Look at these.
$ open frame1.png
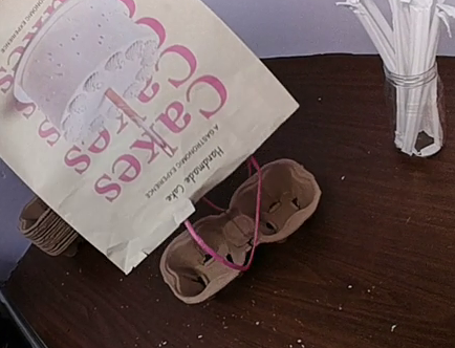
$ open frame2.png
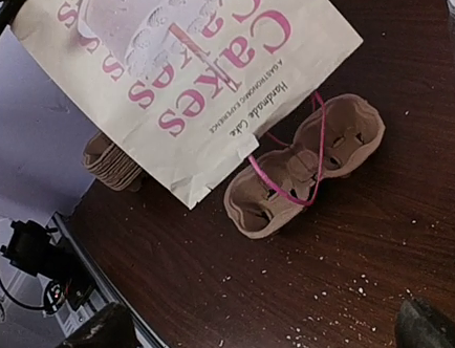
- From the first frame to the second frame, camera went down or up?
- down
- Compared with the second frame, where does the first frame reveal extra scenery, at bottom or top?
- top
